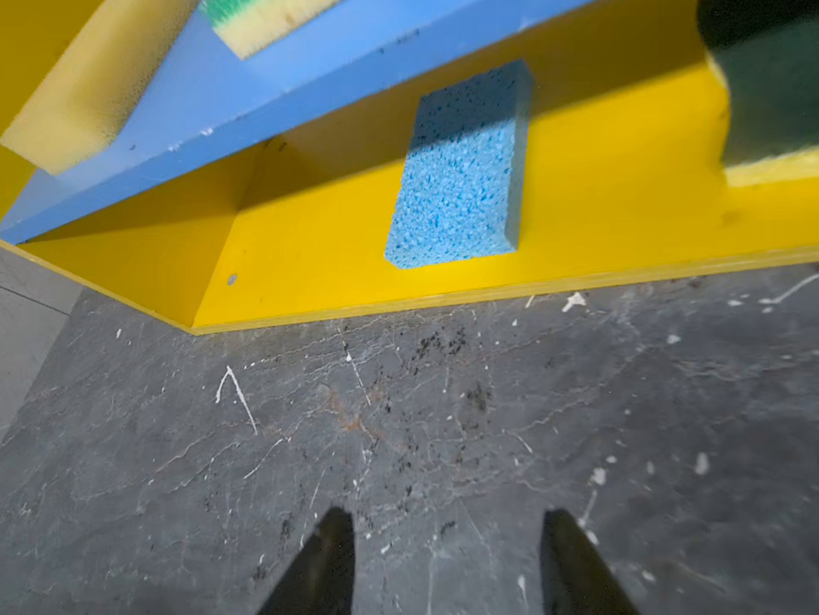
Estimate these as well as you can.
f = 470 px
If a crop mistakenly cut the wavy sponge at pixel <67, 125> out of the photo, which half was kept, left or right?
Answer: right
Suppose I rotate this shot 90° clockwise to make it portrait. Will the wavy sponge at pixel <67, 125> sit higher or lower in the frame than the blue sponge at pixel <456, 213>?
Answer: higher
